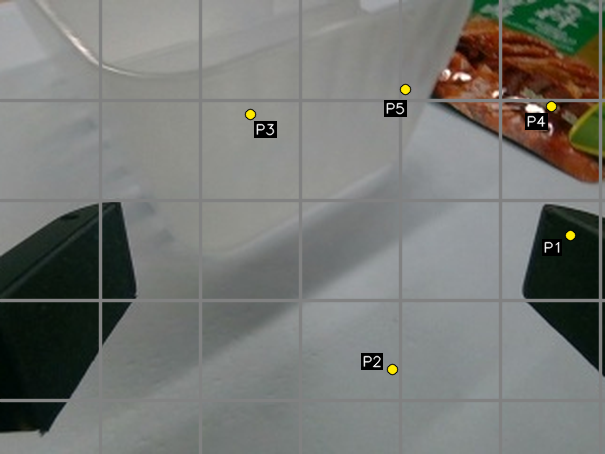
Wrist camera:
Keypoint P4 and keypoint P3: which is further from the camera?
keypoint P4
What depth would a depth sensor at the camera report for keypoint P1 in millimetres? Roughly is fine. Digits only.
81
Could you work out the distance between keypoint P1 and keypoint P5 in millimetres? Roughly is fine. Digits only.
104
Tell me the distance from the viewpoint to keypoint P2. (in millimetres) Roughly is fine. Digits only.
151
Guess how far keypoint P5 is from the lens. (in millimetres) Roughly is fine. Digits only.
167
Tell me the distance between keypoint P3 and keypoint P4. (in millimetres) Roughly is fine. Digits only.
200
